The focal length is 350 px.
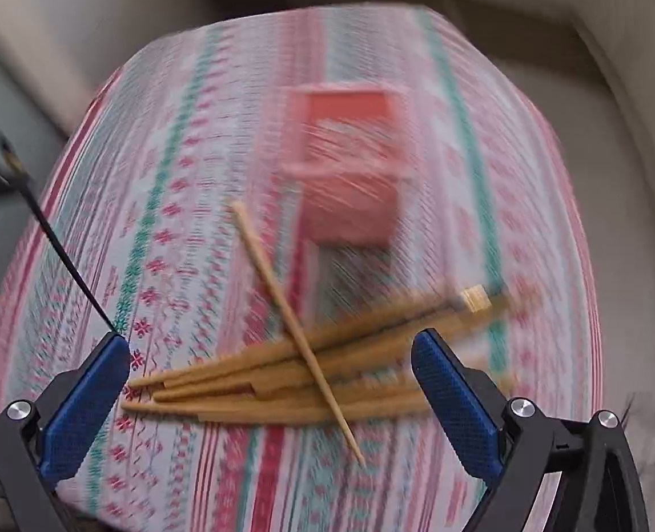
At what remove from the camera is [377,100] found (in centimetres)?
20.5

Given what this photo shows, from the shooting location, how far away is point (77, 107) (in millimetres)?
364

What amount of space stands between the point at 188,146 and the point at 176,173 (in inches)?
1.30

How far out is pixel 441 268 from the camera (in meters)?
0.26

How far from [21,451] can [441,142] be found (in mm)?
343

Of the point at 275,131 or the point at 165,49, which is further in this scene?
the point at 165,49

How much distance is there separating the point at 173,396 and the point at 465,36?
995mm

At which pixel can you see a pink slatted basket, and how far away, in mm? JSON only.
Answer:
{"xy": [349, 169], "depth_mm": 170}

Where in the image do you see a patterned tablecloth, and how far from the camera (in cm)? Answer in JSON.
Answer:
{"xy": [221, 101], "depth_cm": 33.6}

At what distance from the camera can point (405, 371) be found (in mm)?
233

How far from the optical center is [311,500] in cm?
20.3

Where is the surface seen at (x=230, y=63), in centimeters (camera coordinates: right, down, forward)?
(-10.9, -24.1, 35.8)

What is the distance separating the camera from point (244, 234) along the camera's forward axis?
0.28 metres

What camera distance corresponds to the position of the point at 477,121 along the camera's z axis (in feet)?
1.01

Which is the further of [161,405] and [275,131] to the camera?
[275,131]

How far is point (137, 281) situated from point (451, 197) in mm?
273

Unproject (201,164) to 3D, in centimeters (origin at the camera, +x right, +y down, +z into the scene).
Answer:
(-11.6, -9.6, 30.6)

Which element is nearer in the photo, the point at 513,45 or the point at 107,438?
the point at 107,438

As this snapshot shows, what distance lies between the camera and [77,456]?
6.4cm
